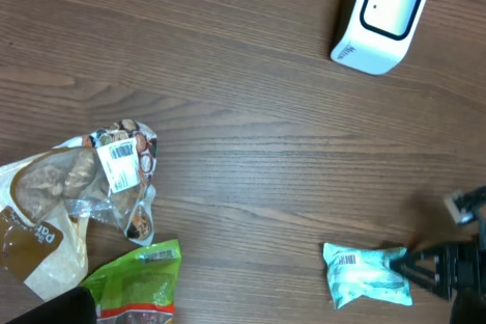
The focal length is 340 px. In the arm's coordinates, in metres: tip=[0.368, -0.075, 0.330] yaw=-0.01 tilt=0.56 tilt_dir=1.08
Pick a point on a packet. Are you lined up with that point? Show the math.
Packet: pixel (132, 285)
Where the gripper would land: (190, 223)
Gap right in the picture: about -0.064 m
Gap up in the picture: about -0.065 m
Picture right, in the arm's axes = (cos(yaw), sin(yaw)) = (cos(-0.01), sin(-0.01)) = (1.000, -0.010)
Picture up, in the arm's axes = (-sin(yaw), cos(yaw)) = (0.010, 1.000)
Move = gap right * picture right + gap up * picture up = -0.064 * (1.000, -0.010) + (-0.065) * (0.010, 1.000) = (-0.065, -0.064) m
New position = tip + move = (0.368, -0.075) + (-0.065, -0.064) = (0.303, -0.139) m
Length of the move = sqrt((-0.065)^2 + (-0.064)^2) = 0.091 m
Lined up (within 0.02 m)? 0.091 >= 0.02, so no
